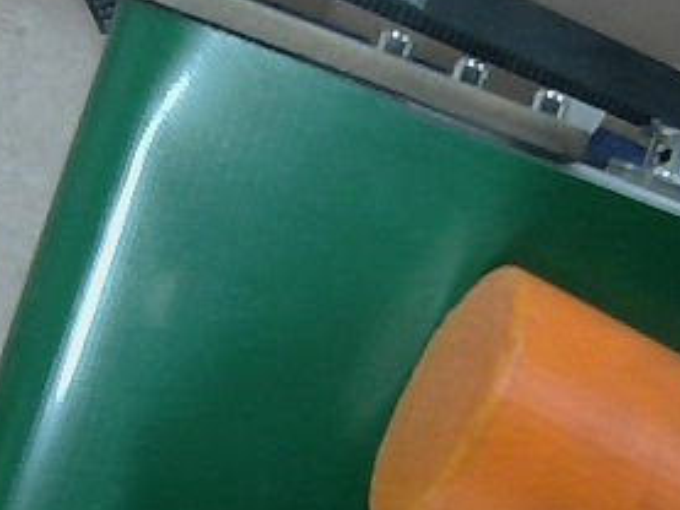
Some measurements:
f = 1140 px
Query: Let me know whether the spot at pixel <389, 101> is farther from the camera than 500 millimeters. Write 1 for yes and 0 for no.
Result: 0
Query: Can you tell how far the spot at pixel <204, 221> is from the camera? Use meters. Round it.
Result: 0.19 meters
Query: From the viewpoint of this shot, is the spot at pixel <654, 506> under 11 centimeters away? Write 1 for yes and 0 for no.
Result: 0
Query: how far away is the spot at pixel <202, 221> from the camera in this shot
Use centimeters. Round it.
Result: 19 centimeters
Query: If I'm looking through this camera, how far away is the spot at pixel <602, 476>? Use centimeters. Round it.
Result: 16 centimeters
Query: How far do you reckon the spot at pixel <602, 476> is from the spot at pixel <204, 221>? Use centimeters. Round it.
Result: 8 centimeters
